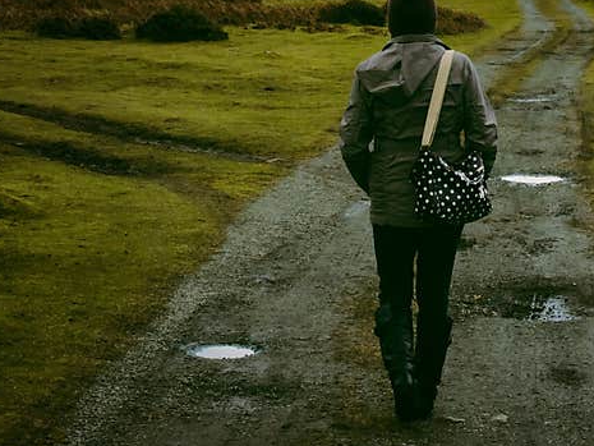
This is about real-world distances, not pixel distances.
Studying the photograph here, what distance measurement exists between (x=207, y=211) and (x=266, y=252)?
2521 mm

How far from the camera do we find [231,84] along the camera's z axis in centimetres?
2685

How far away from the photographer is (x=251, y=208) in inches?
573

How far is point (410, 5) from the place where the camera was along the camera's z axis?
21.5 feet

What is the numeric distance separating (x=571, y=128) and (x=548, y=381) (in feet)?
44.3

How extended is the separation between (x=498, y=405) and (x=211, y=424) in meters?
2.02

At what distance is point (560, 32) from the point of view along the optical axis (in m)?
39.6

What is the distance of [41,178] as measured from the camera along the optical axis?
16.6 metres

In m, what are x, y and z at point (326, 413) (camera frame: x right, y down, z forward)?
(0.21, 1.33, 7.29)

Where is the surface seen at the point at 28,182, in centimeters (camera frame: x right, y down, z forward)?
(-408, -63, 1628)

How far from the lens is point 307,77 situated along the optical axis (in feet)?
92.3

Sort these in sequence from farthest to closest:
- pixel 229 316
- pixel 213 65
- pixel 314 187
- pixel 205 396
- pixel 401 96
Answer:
pixel 213 65
pixel 314 187
pixel 229 316
pixel 205 396
pixel 401 96

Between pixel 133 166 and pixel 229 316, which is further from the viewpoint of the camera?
pixel 133 166

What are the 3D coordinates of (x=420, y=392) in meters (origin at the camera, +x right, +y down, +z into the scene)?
(0.83, 1.14, 6.96)

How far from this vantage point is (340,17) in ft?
141

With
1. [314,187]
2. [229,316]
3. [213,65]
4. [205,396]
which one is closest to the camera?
[205,396]

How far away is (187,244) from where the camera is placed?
1260 cm

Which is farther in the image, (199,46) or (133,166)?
(199,46)

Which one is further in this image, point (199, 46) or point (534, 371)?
point (199, 46)

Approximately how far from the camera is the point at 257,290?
34.9 feet

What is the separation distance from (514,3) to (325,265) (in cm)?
4361

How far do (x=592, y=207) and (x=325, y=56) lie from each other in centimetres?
1926

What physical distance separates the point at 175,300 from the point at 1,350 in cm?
193
